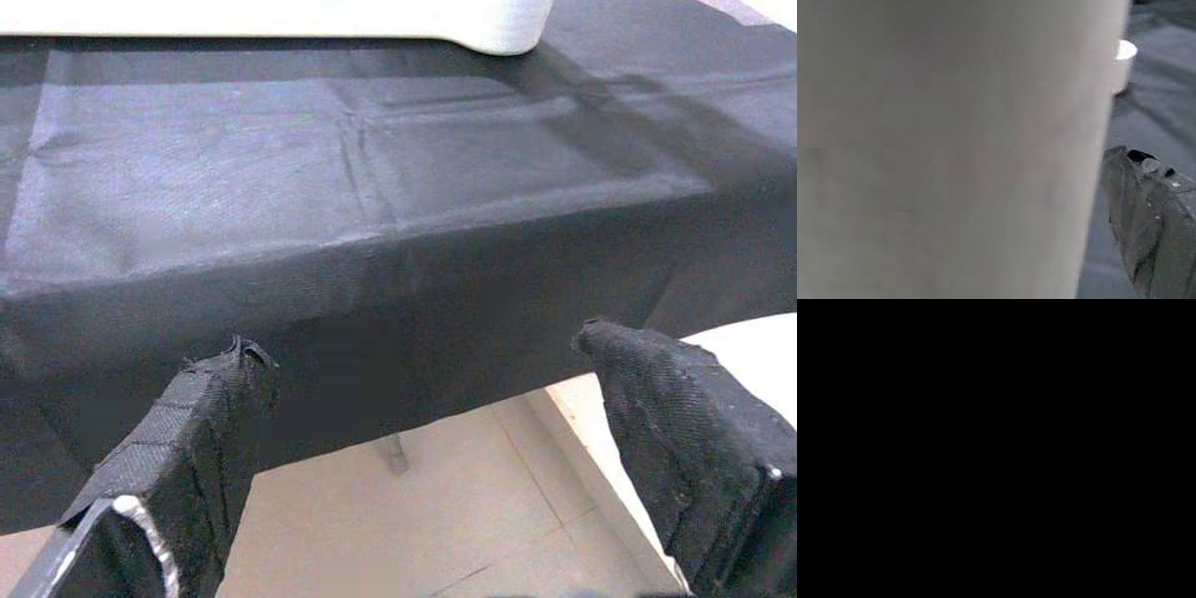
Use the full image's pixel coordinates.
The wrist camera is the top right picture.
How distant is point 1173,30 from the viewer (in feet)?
1.443

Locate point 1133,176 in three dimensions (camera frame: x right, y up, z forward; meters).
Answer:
(0.027, -0.005, 0.087)

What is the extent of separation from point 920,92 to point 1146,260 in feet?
0.195

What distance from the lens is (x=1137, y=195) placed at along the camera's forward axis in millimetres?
86

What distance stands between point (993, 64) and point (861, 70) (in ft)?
0.047

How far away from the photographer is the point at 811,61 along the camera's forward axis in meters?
0.040

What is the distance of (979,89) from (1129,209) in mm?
55

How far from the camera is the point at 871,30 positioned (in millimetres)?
40

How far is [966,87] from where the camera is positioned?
4.6 centimetres

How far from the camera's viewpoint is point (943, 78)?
0.045m

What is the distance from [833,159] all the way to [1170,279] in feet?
0.199

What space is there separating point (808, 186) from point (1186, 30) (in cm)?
46.3

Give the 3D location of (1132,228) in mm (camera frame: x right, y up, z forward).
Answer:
(27, -16, 88)

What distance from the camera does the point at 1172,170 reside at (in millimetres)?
82

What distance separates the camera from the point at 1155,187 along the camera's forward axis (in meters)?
0.080

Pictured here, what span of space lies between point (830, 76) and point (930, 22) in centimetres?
1.2

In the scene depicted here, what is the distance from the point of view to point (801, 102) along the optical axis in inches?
1.67

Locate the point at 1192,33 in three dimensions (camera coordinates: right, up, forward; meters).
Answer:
(0.196, 0.117, 0.433)
